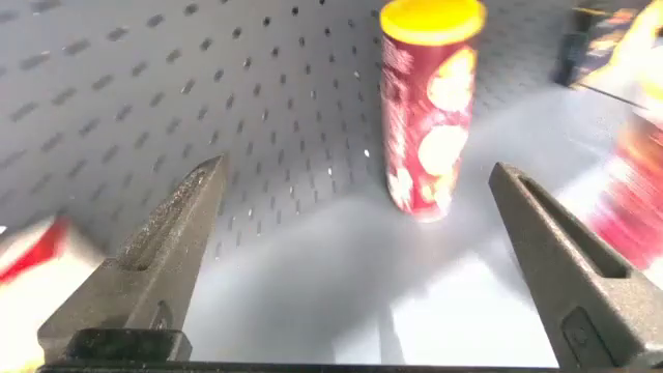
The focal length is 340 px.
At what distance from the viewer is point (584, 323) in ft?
0.247

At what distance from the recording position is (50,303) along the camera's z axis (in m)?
0.206

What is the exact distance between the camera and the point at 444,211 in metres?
0.359

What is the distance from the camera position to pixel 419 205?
13.61 inches

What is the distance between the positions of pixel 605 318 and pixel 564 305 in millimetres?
13

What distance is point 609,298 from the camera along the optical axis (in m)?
0.070

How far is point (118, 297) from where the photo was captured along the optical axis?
70 mm

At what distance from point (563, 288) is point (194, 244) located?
3.87 inches

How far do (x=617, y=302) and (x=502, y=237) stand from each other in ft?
0.949

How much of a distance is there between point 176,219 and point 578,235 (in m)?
0.107

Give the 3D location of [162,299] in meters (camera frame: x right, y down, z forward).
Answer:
(-0.039, 0.025, 0.078)

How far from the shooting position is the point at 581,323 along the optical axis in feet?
0.250

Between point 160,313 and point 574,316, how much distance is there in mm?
97

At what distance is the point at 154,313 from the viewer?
0.248 feet

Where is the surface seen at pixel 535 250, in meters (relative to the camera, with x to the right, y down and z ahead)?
(0.058, 0.017, 0.095)

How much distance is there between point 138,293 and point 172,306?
0.015 metres

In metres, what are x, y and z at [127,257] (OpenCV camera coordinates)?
(-0.048, 0.016, 0.080)

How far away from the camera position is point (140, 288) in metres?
0.072
